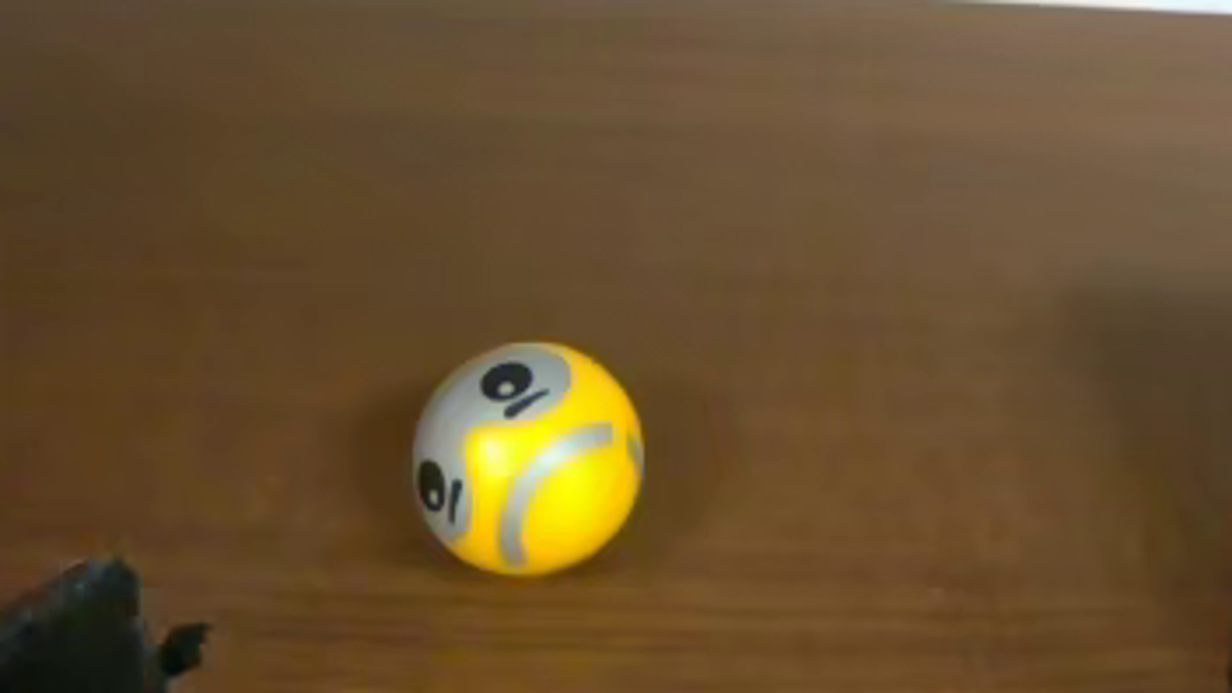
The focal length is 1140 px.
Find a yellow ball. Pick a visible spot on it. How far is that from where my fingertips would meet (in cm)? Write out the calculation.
Where the fingertips would meet: pixel (697, 615), depth ≈ 9.5 cm
Yellow ball: pixel (530, 435), depth ≈ 26.8 cm
Forward = object depth − fingertip depth = 26.8 − 9.5 = 17.3 cm
Right of the fingertips ≈ -4.1 cm
Down from the fingertips ≈ 1.9 cm
Straight-line distance = √(forward² + right² + down²) = √(17.3² + (-4.1)² + 1.9²) = 17.9 cm
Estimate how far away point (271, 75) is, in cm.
52.8
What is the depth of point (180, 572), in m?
0.295
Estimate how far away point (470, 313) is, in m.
0.388
